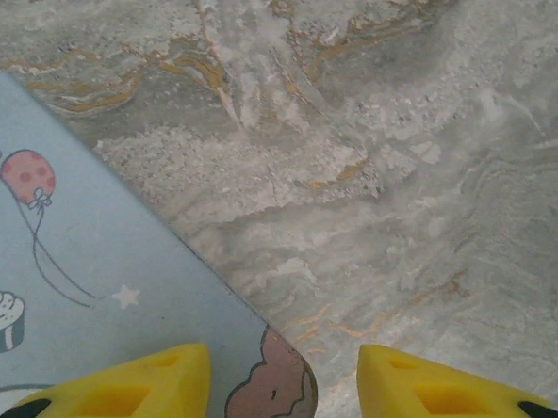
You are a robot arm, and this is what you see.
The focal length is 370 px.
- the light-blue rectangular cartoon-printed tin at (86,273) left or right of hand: left
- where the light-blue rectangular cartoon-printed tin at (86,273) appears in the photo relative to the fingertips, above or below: above
